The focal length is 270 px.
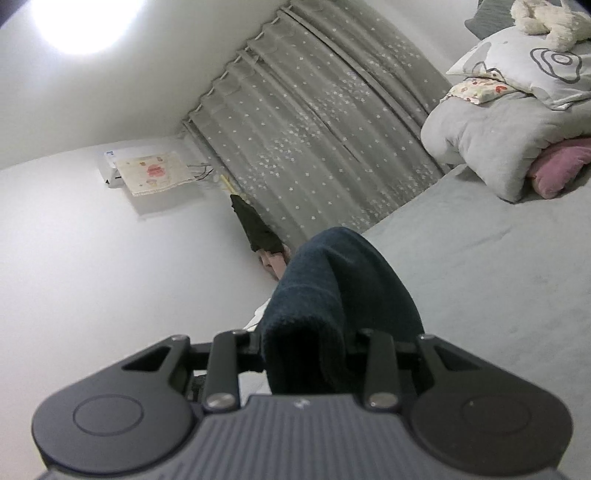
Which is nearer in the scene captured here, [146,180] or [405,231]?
[405,231]

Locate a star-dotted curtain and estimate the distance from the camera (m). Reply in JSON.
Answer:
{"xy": [325, 129], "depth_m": 2.308}

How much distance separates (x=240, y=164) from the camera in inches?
108.72

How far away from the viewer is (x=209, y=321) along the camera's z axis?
203.4 cm

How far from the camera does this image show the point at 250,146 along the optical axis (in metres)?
2.644

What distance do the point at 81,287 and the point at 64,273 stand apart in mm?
173

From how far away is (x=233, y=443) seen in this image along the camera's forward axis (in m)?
0.044

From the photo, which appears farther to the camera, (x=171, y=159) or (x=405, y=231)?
(x=171, y=159)

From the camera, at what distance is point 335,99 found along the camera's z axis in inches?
85.37

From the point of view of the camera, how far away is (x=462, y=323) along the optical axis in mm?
356

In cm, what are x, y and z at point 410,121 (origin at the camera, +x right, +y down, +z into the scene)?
(93.1, -115.7, 201.0)

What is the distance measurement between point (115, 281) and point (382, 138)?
2.415 meters

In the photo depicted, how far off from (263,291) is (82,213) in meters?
1.796

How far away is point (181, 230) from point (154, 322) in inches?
35.90

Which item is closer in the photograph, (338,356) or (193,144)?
(338,356)

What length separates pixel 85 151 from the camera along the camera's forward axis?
1.856 meters

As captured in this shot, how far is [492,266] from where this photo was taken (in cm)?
40.7

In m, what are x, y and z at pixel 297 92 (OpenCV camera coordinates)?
(-0.038, -1.549, 2.262)
